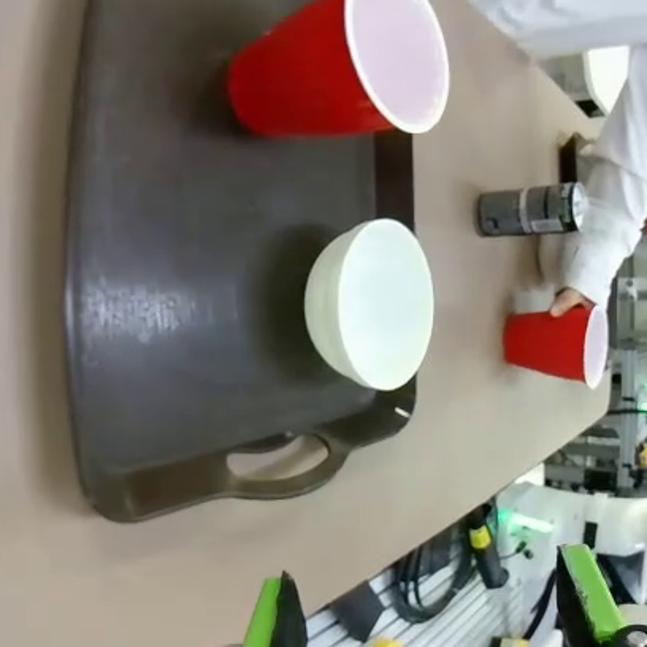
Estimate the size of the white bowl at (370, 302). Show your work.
Real size ~ 10.3 cm
Opposite edges: (369, 222), (369, 386)
Apparent size = 386 - 222 = 164 px
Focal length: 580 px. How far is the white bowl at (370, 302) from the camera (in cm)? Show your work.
Depth = focal length * real size / apparent size = 580 * 10.3 / 164 = 36.4 cm
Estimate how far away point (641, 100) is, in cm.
65.1
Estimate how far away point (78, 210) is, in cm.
24.0
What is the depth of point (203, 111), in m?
0.302
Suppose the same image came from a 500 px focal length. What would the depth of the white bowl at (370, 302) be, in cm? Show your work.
Depth = focal length * real size / apparent size = 500 * 10.3 / 164 = 31.4 cm
